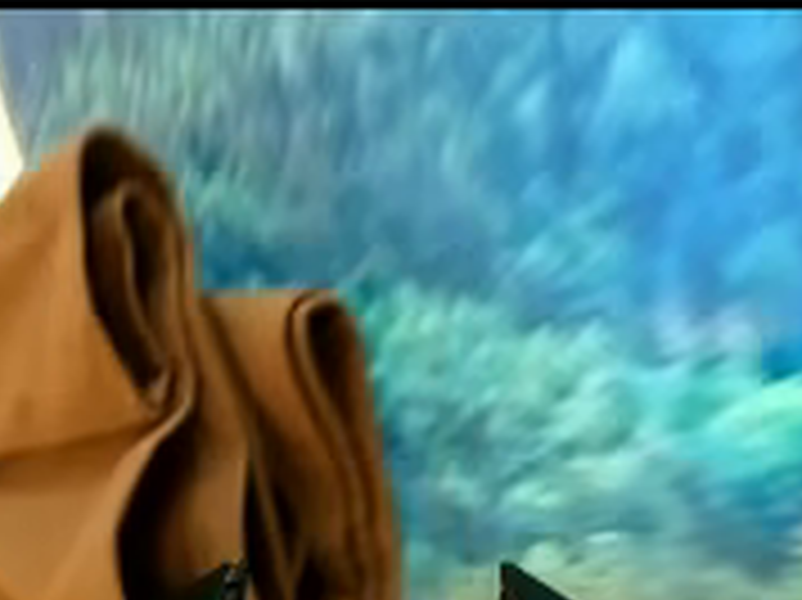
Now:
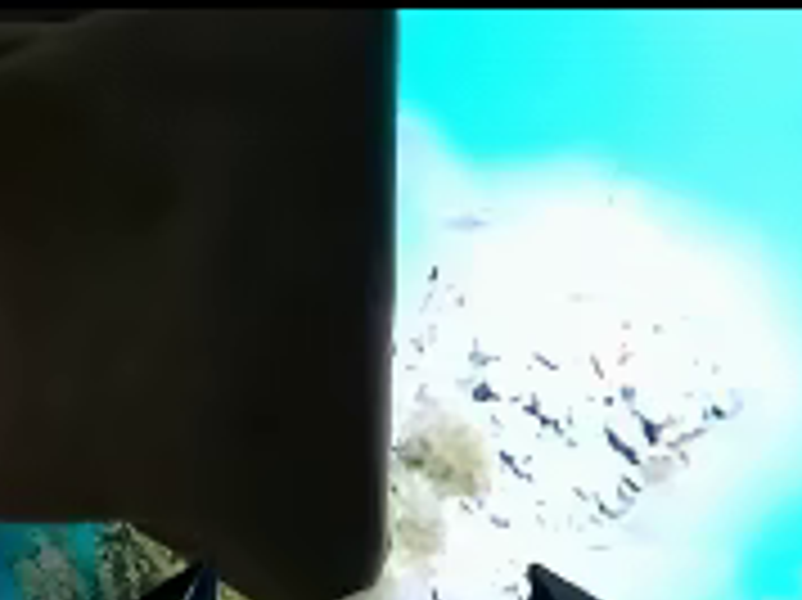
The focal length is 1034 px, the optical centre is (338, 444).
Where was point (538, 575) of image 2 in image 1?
on the gripper
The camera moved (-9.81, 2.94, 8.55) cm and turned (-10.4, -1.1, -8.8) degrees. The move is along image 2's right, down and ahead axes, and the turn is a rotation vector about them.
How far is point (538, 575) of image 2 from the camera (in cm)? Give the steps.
Same point in image 1: it moves with the camera, so can't triangulate
Estimated depth ≈ 16.1 cm
